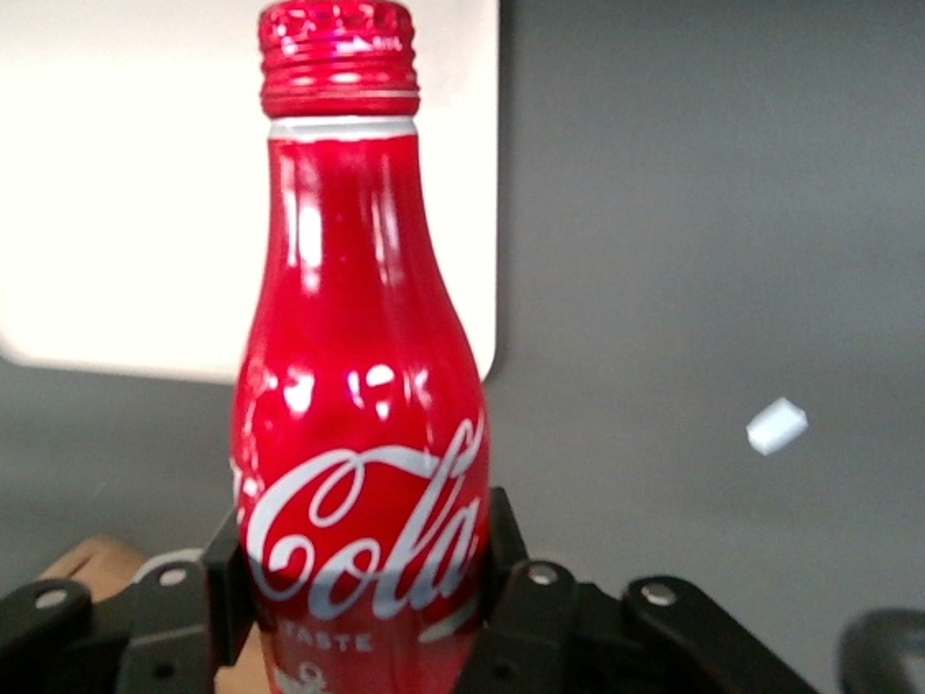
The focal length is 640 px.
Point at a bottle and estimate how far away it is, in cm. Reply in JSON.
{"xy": [360, 438], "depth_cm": 10.7}
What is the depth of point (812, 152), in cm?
31.8
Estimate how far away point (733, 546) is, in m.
0.380
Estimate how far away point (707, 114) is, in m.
0.325
